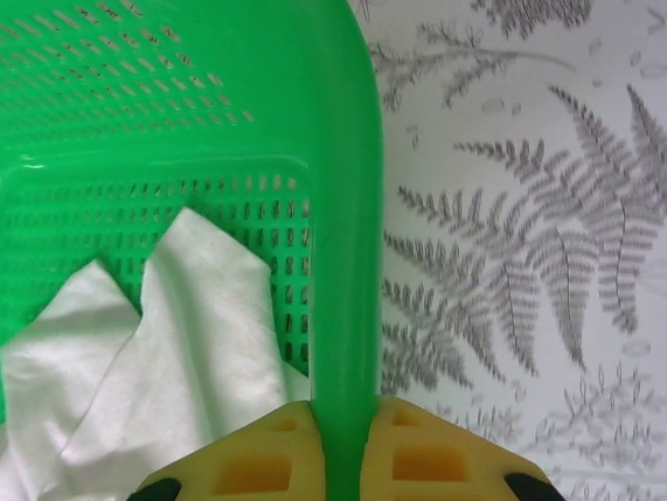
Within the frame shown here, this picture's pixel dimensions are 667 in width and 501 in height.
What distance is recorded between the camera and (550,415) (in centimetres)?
17.8

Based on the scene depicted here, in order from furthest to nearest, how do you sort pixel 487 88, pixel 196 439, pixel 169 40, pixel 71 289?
pixel 71 289
pixel 487 88
pixel 196 439
pixel 169 40

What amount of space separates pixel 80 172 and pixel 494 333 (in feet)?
0.677

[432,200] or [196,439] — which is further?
[432,200]

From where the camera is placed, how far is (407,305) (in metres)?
0.192

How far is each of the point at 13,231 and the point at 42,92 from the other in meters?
0.093

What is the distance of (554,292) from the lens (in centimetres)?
17.9

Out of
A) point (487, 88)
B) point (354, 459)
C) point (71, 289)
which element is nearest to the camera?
point (354, 459)

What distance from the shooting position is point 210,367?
0.176 m

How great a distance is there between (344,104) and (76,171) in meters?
0.192

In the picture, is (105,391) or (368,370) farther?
(105,391)

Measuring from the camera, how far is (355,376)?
3.08 inches

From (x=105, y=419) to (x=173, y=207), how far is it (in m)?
0.092

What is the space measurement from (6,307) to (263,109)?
0.567 feet

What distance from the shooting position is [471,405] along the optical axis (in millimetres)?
185

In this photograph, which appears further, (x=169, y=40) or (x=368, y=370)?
(x=169, y=40)

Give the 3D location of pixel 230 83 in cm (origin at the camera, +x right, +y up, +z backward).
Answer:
(-3.5, 5.7, -15.5)

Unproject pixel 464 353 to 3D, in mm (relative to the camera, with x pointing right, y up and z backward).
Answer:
(54, -42, -186)

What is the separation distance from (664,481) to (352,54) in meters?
0.192

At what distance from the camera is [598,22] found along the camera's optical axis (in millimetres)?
177

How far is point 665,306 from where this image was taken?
170 millimetres

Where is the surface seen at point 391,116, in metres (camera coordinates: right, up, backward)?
(0.025, 0.058, -0.195)

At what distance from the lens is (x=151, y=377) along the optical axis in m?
0.176
